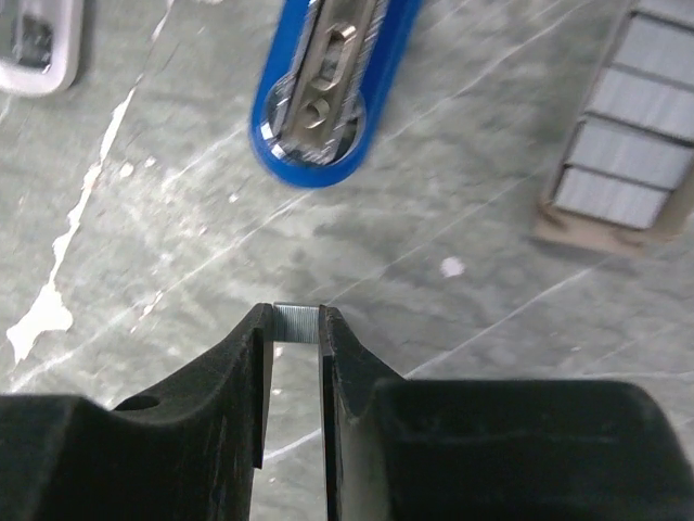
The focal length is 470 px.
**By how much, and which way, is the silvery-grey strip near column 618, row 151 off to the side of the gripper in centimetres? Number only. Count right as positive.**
9.6

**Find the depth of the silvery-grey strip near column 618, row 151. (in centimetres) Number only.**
14.0

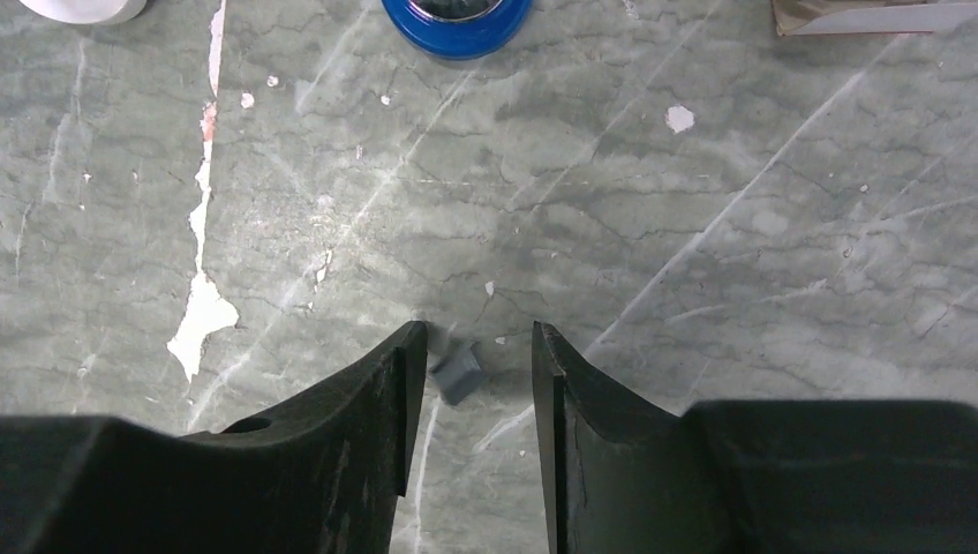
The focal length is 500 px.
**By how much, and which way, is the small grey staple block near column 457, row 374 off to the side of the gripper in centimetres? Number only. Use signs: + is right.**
-0.7

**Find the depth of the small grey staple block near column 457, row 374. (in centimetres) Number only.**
15.8

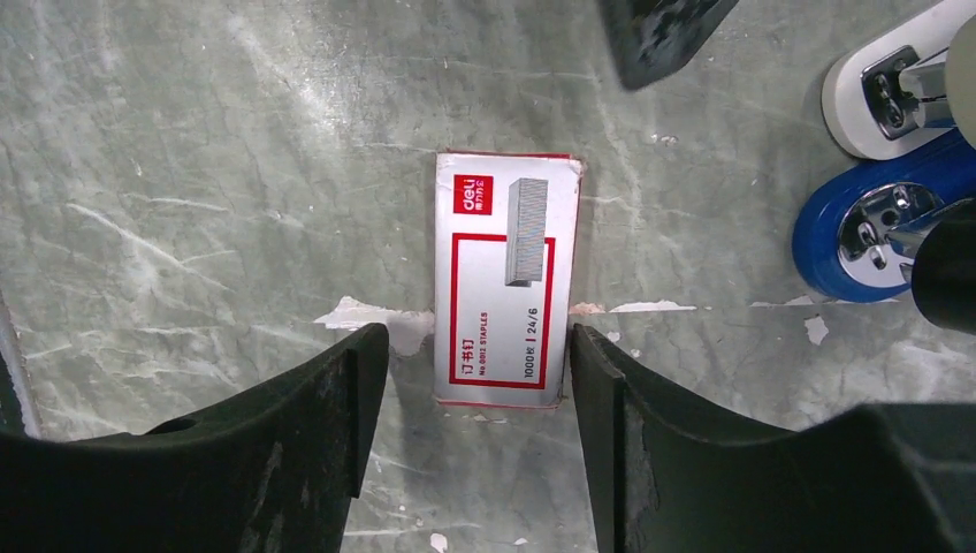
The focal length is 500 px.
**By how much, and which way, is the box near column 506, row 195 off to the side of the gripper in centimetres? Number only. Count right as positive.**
0.8

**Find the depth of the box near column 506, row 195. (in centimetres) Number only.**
13.0

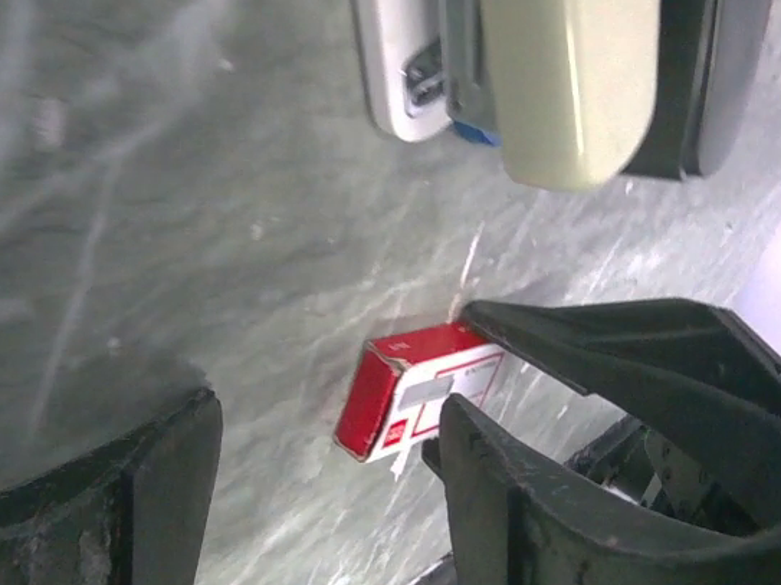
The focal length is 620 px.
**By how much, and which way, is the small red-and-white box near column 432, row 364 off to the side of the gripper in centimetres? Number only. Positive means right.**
3.1

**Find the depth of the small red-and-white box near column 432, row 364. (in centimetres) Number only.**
19.5

